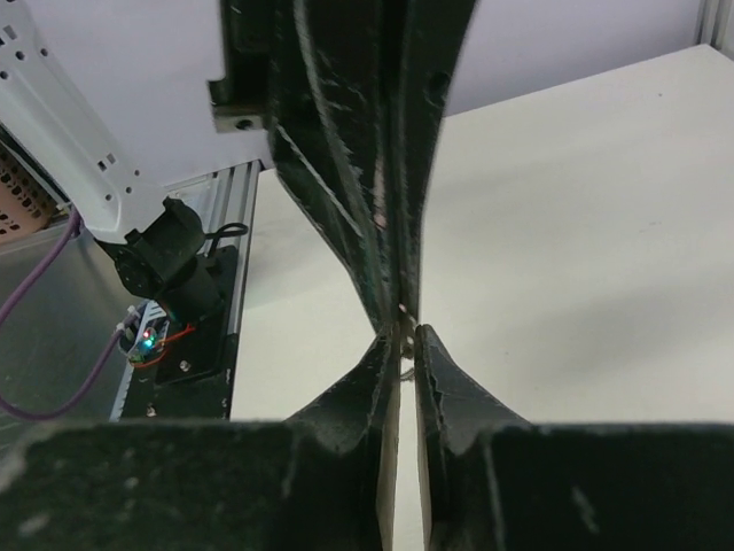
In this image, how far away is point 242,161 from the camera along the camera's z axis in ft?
2.715

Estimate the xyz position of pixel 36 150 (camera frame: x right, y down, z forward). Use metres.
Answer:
(-0.258, -0.098, 0.412)

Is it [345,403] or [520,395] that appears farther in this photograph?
[520,395]

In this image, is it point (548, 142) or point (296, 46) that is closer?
point (296, 46)

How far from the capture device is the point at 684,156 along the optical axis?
545 millimetres

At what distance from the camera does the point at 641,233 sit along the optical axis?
1.593ft

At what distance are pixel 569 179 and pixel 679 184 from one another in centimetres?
11.8

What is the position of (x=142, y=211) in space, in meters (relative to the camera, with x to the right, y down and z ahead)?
(-0.206, -0.059, 0.478)

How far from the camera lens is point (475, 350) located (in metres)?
0.452

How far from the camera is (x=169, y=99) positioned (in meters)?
0.743

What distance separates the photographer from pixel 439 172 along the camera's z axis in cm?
65.6

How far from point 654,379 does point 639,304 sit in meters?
0.078

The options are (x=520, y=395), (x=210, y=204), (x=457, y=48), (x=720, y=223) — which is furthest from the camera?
(x=210, y=204)

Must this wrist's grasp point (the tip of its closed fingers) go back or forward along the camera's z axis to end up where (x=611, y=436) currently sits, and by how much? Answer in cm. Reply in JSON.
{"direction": "back", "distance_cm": 11.7}

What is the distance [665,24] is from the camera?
710mm

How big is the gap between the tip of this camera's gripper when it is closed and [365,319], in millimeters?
372

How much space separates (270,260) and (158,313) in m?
0.147

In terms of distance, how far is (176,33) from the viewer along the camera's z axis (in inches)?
26.83

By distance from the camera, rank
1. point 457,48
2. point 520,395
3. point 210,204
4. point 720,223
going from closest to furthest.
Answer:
point 457,48 < point 520,395 < point 720,223 < point 210,204

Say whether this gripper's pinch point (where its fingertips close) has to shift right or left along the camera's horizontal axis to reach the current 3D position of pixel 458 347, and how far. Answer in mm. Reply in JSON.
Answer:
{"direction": "right", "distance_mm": 75}

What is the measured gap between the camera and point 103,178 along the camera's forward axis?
17.39 inches

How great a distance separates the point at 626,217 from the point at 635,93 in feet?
0.849

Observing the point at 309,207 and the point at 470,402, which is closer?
the point at 470,402

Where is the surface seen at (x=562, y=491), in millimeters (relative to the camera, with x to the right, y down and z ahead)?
(12, 14, 30)

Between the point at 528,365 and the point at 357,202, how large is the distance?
326mm

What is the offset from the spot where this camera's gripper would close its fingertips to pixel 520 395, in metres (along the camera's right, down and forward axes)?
(0.118, 0.084, 0.260)

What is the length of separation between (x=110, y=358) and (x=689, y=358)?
593 millimetres
